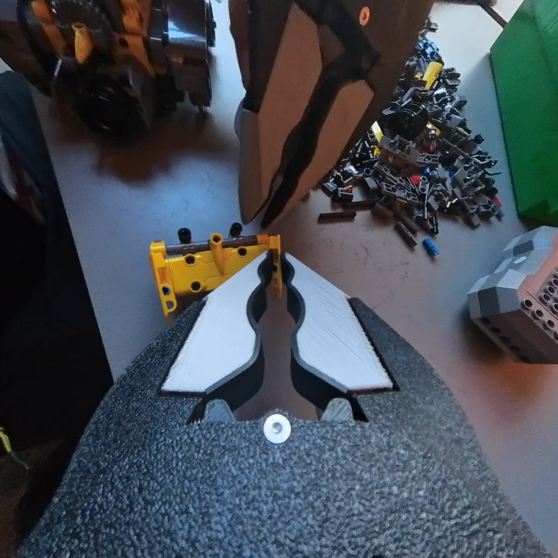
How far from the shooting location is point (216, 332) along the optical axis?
0.08 metres

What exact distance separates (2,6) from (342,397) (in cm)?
28.1

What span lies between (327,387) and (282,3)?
5.68 inches

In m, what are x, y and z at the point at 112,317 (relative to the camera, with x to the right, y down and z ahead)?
(-0.106, 0.024, 0.148)

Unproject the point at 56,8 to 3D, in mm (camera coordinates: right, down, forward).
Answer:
(-127, -154, 133)

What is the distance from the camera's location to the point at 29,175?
0.25 m

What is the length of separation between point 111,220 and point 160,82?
11.3 centimetres

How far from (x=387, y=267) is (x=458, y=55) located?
331 mm

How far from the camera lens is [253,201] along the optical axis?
0.14m

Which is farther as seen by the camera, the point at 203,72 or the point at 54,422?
the point at 54,422

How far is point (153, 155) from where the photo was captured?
19.1cm

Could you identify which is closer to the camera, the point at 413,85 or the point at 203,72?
the point at 203,72

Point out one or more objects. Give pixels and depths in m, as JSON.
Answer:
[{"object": "grey table", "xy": [151, 196], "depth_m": 0.179}, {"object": "dark wheeled model", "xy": [121, 60], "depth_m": 0.155}, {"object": "grey studded block", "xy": [519, 302], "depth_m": 0.145}, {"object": "green bin", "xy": [528, 105], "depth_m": 0.234}, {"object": "yellow brick assembly", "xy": [196, 265], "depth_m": 0.142}]

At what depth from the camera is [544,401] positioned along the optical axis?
16.8cm

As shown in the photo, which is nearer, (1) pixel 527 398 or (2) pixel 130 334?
(2) pixel 130 334

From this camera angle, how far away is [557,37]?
21.7cm

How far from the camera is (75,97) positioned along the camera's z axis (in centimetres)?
15.4

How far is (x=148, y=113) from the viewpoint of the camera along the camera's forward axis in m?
0.17
